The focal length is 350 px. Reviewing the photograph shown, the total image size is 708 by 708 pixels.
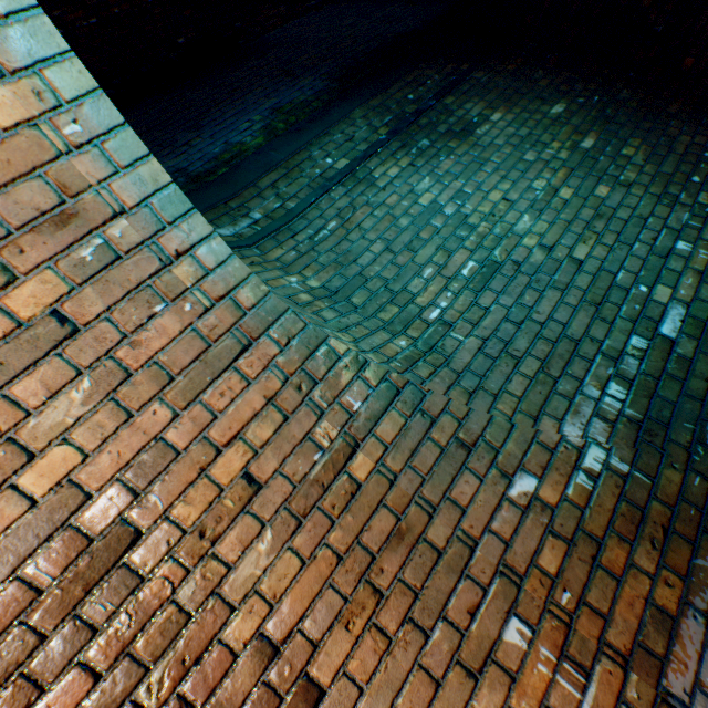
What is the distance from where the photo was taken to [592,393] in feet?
5.41

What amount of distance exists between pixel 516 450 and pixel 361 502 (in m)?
0.68

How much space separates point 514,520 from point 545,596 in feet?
0.82

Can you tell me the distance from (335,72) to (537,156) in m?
2.24

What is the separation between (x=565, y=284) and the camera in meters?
2.00

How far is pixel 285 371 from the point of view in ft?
4.33

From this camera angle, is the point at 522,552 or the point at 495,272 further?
the point at 495,272

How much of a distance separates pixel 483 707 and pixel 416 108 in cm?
376

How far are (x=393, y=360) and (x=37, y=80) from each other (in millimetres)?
1421

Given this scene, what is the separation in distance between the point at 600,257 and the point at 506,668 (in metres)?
2.09

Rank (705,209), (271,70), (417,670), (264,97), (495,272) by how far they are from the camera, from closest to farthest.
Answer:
1. (417,670)
2. (495,272)
3. (705,209)
4. (264,97)
5. (271,70)

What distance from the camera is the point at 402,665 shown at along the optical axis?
3.73ft

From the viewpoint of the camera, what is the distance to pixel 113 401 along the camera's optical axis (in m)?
1.07

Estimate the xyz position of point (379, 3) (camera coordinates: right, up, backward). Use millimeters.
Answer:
(326, 4393, -4441)

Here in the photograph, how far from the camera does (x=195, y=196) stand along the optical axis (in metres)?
2.53

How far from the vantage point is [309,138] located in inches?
114

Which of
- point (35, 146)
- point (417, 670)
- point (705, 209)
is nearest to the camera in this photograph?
point (35, 146)

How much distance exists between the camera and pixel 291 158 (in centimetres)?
280

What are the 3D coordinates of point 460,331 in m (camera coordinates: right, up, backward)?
(0.56, 0.12, -1.86)

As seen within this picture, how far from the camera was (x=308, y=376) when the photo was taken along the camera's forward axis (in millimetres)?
1347

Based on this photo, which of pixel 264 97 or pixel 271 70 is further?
pixel 271 70

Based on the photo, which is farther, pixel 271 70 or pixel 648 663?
pixel 271 70

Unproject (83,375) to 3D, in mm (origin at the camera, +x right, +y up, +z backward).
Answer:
(-793, -63, -1038)
